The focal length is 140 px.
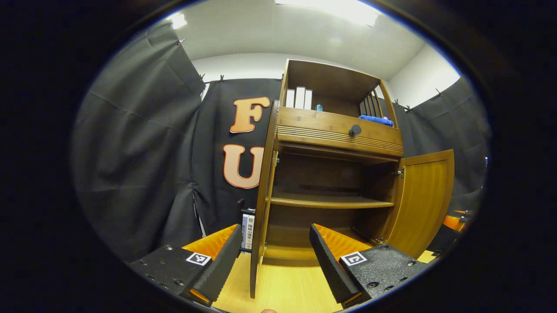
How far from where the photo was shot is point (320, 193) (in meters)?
0.78

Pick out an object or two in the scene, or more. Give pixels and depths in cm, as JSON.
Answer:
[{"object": "shoe cabinet", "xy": [340, 130], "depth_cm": 45.2}]

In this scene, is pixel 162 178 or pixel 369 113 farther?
pixel 369 113

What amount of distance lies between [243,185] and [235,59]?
193.9 cm

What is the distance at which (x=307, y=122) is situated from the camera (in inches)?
18.32

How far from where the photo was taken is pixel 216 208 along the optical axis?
0.93 metres

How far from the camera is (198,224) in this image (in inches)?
32.12

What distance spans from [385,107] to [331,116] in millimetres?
910

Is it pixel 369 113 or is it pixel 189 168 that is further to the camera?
pixel 189 168

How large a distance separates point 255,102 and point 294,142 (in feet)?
2.17

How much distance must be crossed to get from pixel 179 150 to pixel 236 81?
79.8 centimetres

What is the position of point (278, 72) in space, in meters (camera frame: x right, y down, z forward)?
(0.002, -0.874, 1.029)

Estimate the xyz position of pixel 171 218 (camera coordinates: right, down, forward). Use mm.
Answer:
(-660, 425, 597)

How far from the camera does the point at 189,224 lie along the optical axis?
72.1 cm

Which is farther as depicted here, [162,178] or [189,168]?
[189,168]

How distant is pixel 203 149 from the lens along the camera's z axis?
34.94 inches

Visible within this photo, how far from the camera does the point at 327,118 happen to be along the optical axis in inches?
18.35

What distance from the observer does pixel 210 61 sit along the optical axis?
1.41m
